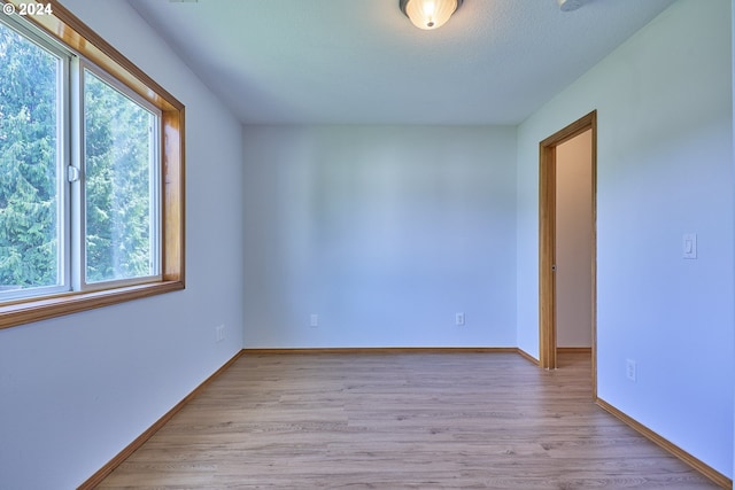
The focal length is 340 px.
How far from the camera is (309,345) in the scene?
3559mm

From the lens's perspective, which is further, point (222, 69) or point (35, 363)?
point (222, 69)

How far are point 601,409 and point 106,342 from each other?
3028 mm

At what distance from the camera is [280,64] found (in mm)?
2340

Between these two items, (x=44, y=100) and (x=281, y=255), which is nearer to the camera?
(x=44, y=100)

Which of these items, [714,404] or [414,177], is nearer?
[714,404]

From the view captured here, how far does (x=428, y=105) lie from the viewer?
3.02 m

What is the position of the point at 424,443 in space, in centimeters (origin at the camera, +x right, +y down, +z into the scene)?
(32, 112, 190)

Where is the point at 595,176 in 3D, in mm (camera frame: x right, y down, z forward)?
(1641, -496, 2422)

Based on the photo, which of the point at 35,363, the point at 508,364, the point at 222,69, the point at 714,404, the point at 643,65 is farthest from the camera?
the point at 508,364

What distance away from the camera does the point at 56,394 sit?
1374 mm

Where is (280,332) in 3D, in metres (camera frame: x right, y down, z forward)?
(-0.92, 0.92, 3.56)

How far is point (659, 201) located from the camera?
1889mm

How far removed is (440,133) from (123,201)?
2896 millimetres

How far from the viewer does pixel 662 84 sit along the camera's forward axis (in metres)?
1.88

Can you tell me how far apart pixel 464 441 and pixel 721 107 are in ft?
6.92

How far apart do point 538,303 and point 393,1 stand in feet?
9.06

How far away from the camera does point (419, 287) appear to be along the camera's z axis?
359 centimetres

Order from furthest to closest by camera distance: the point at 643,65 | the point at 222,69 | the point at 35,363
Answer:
the point at 222,69 → the point at 643,65 → the point at 35,363

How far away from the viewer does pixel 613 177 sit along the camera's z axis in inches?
88.3

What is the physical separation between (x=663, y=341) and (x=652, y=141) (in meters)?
1.13

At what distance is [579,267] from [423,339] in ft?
5.98

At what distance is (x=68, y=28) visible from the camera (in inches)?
57.0
